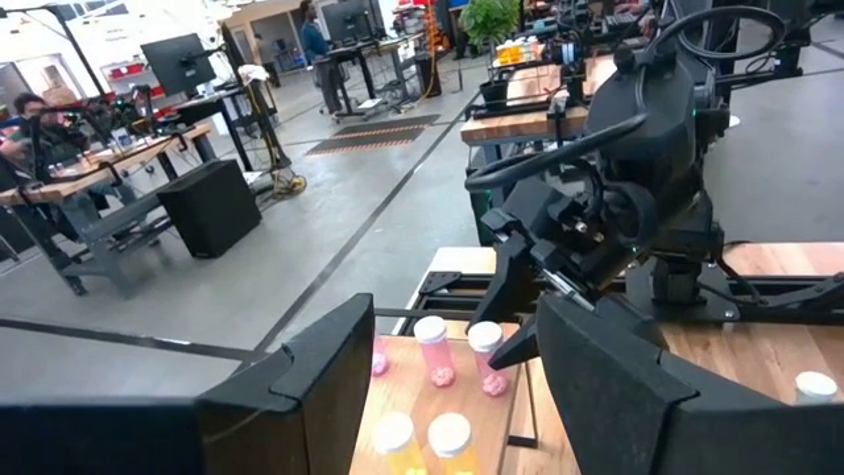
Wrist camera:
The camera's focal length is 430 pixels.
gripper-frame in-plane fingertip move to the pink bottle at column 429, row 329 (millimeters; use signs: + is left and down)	[+7, +132]
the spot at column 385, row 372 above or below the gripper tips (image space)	below
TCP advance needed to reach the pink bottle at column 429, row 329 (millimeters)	208
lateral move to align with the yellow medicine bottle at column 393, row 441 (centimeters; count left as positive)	+3
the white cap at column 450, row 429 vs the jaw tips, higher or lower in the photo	lower
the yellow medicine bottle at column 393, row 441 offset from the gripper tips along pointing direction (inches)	4
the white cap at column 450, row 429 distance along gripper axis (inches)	4
